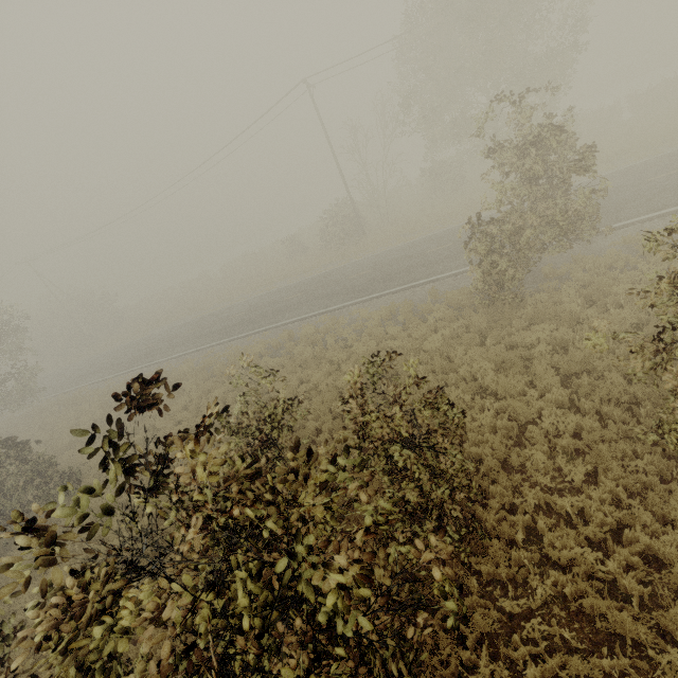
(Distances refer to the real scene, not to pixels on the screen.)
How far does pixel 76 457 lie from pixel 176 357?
862cm

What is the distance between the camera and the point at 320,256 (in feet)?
97.7

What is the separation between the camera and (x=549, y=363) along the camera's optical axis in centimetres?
916

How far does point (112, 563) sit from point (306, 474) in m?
1.39

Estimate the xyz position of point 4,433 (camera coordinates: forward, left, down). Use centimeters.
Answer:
(2442, 2408, 683)

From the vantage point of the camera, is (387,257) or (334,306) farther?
(387,257)

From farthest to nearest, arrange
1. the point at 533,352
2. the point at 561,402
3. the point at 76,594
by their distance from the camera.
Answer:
1. the point at 533,352
2. the point at 561,402
3. the point at 76,594

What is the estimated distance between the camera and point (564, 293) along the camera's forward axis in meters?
10.9

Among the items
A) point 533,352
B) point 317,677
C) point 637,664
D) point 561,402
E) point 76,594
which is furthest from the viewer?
point 533,352

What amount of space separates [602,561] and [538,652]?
5.68ft

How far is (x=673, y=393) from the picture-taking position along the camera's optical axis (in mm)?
5258

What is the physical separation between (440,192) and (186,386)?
26.8 metres

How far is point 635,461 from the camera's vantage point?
634 cm

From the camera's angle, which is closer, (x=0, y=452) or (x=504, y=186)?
(x=504, y=186)

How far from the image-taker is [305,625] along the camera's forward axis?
2.84 metres

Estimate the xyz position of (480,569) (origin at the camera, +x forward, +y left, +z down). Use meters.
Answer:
(5.90, -2.46, 4.01)

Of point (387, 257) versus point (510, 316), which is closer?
point (510, 316)

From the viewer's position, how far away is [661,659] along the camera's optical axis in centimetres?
410

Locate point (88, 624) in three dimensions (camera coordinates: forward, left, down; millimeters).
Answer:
(1948, 1440, 1641)

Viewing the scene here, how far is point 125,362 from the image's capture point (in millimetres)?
27781

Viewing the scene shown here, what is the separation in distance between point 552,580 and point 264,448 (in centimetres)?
510
